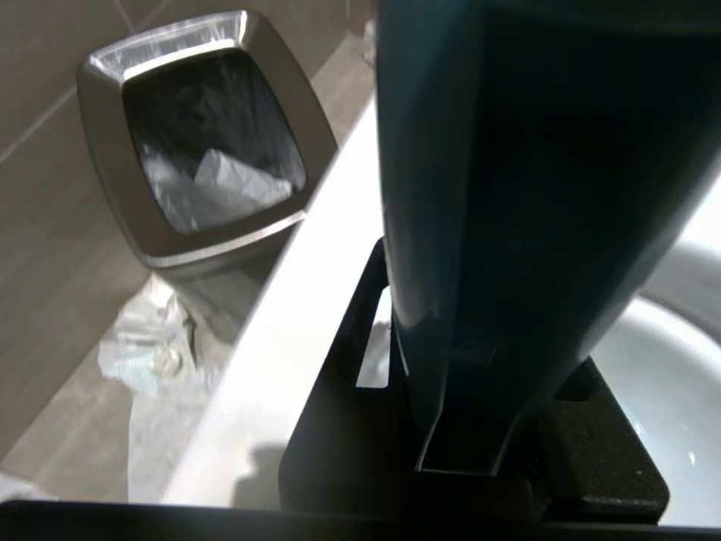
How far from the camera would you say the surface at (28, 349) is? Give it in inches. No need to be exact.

22

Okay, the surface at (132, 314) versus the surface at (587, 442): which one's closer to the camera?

surface at (587, 442)

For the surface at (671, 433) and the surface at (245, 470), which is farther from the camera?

surface at (671, 433)

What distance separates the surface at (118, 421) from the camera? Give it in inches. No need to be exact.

24

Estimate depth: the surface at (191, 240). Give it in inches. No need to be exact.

15

